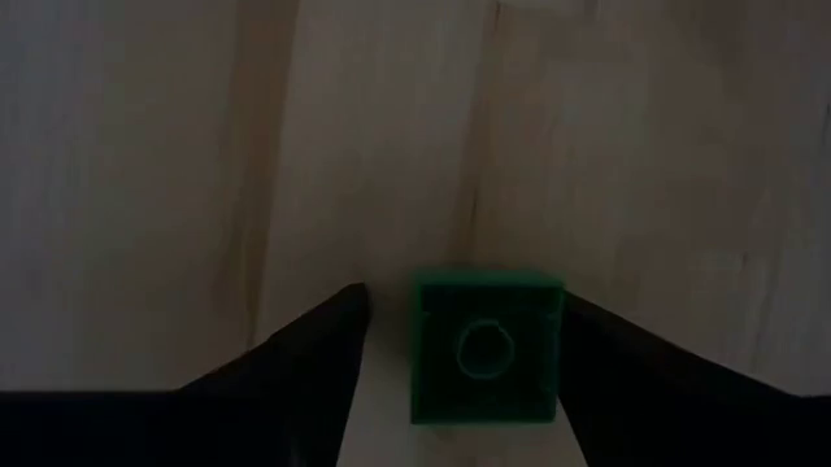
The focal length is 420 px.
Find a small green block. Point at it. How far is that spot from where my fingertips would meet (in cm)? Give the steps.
Where the fingertips would meet: at (457, 310), depth ≈ 11.0 cm
Small green block: at (487, 347), depth ≈ 8.6 cm
Forward = object depth − fingertip depth = 8.6 − 11.0 = -2.4 cm
Right of the fingertips ≈ 0.4 cm
Down from the fingertips ≈ 0.3 cm
Total distance = √(forward² + right² + down²) = √((-2.4)² + 0.4² + 0.3²) = 2.5 cm
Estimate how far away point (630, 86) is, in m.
0.109
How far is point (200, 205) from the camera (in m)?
0.103
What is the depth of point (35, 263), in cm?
10.1
